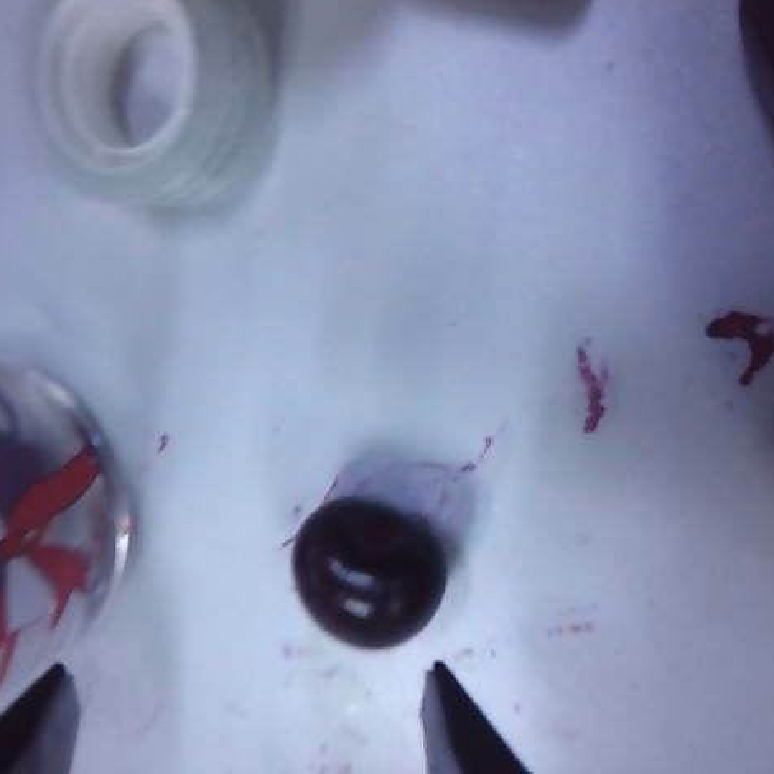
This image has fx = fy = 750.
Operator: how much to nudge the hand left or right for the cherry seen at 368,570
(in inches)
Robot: right by 0.6 in
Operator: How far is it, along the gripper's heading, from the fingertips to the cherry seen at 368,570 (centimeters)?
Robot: ~3.1 cm
